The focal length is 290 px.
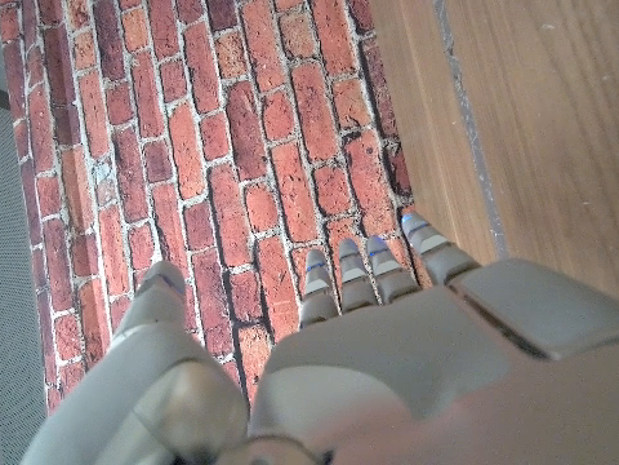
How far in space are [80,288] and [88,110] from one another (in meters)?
0.359

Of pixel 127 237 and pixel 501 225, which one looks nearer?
pixel 501 225

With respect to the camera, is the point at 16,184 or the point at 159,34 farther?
the point at 16,184

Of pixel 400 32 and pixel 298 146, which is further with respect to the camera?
pixel 298 146

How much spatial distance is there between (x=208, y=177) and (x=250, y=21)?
0.297 metres

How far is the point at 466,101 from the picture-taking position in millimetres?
244

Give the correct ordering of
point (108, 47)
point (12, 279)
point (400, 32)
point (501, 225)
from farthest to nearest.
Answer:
point (12, 279) > point (108, 47) > point (400, 32) > point (501, 225)

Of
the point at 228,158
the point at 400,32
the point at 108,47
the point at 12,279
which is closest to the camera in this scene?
the point at 400,32

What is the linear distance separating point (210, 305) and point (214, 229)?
134 millimetres

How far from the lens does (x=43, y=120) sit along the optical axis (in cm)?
63.3

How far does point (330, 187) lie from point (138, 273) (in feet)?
1.370

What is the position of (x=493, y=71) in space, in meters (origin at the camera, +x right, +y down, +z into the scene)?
(0.123, -0.099, 0.199)

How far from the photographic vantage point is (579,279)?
157mm

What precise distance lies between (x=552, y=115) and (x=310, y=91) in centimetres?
45.1

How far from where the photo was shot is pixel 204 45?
0.589m

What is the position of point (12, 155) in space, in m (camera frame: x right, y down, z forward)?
(-1.301, -0.308, 1.227)

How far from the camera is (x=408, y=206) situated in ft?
1.635

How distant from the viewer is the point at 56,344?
0.580 m

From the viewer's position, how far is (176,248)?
562 mm

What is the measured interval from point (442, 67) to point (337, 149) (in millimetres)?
263

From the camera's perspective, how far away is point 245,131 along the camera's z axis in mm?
557

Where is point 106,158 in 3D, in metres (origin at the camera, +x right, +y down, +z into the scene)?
(-0.439, -0.147, 0.611)

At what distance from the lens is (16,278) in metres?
1.132
